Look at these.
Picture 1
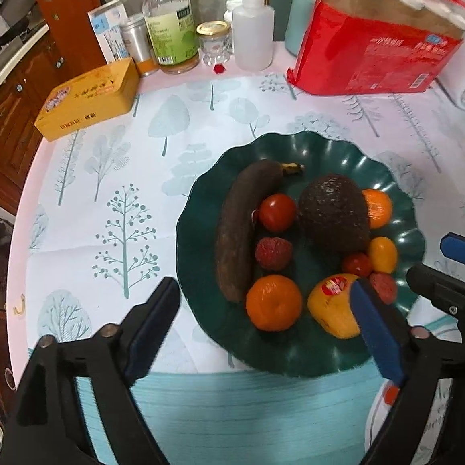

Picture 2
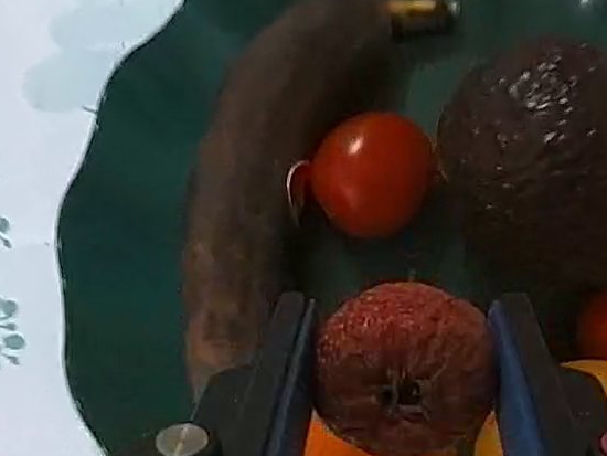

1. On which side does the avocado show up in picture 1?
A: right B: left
A: right
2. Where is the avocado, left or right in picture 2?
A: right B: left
A: right
